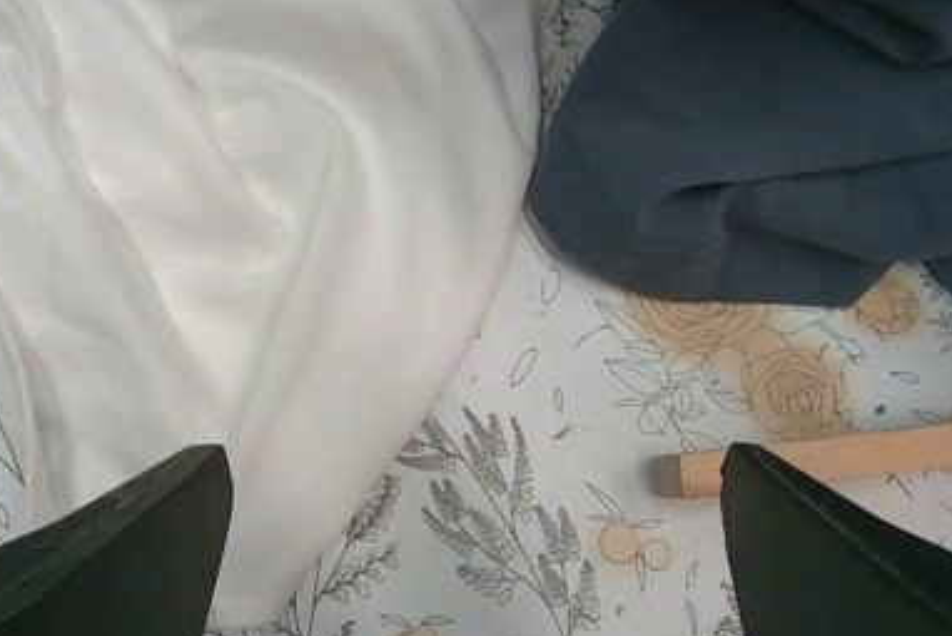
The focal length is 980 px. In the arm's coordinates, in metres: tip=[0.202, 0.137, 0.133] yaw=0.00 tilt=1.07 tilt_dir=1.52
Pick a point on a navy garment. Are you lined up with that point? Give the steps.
Navy garment: at (793, 120)
Going straight down, the gripper lands at: (438, 499)
Gap right in the picture: about 0.089 m
Gap up in the picture: about 0.096 m
Picture right, in the arm's axes = (cos(yaw), sin(yaw)) = (cos(0.00), sin(0.00)) = (1.000, 0.000)
Picture up, in the arm's axes = (-sin(yaw), cos(yaw)) = (0.000, 1.000)
Move = gap right * picture right + gap up * picture up = 0.089 * (1.000, 0.000) + 0.096 * (0.000, 1.000) = (0.089, 0.096) m
Goal = tip + move = (0.202, 0.137) + (0.089, 0.096) = (0.291, 0.233) m
Length of the move = sqrt(0.089^2 + 0.096^2) = 0.131 m
Lined up (within 0.02 m)? 0.131 >= 0.02, so no
